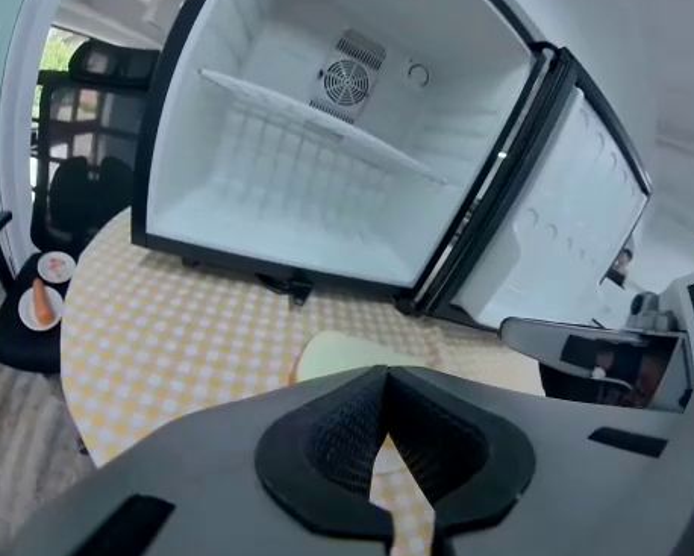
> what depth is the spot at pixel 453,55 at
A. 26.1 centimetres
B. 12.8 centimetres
A
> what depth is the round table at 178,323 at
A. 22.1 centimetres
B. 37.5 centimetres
A
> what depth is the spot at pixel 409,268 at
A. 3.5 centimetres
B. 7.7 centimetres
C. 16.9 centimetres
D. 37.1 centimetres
D
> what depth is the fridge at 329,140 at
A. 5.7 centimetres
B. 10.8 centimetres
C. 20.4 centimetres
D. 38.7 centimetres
D
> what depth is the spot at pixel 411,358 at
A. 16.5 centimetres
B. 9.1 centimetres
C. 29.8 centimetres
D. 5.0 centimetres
C
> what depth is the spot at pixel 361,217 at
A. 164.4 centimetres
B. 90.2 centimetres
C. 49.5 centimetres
C
